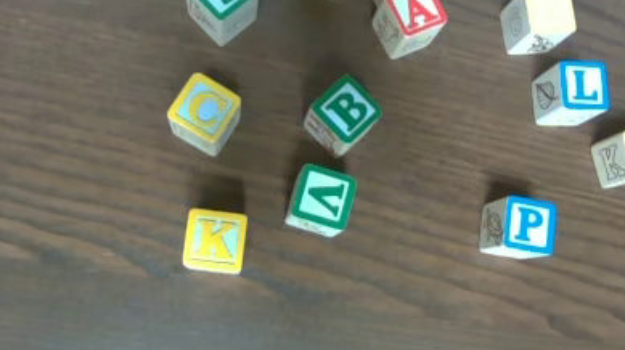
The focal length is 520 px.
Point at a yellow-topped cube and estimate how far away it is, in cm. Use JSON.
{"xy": [216, 231], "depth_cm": 26.9}
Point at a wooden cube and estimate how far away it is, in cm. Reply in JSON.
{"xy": [537, 16], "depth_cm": 31.0}
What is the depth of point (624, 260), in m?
0.33
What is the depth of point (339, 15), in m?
0.33
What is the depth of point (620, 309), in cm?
32.6
